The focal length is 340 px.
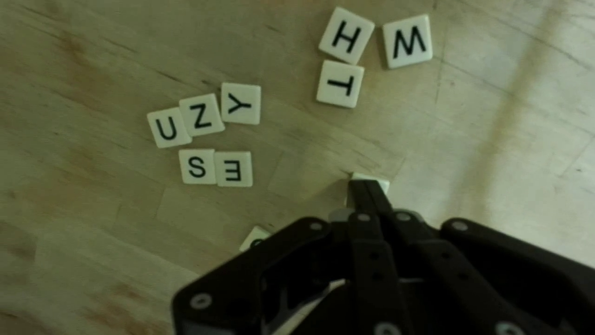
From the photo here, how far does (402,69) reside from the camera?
0.154 m

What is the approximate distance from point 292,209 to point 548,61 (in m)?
0.135

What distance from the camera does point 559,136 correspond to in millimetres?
156

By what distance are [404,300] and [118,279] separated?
7.80 inches

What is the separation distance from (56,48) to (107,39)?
0.029 metres

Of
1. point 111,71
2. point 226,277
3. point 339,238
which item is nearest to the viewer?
point 226,277

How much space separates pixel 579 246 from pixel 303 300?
15.0 centimetres

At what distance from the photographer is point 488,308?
0.074 meters

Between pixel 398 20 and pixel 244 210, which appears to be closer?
pixel 398 20

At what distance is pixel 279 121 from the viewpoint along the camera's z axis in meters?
0.169

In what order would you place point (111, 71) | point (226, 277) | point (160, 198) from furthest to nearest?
point (160, 198), point (111, 71), point (226, 277)

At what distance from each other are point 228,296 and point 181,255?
0.420ft

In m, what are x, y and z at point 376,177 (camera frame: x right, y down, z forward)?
(0.039, 0.004, 0.173)

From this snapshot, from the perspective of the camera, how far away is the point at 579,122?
6.03 inches

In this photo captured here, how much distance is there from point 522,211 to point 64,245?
26.0 centimetres

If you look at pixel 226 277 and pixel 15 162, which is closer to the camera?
pixel 226 277

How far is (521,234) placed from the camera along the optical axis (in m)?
0.174

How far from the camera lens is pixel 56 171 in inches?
7.61

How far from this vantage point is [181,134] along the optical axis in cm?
17.2

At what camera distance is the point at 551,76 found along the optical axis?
148 millimetres

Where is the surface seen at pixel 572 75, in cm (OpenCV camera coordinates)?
(11.8, -4.0, 14.7)

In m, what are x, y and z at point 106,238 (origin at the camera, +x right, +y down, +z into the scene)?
(-0.116, 0.042, 0.205)

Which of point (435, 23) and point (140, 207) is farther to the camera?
point (140, 207)
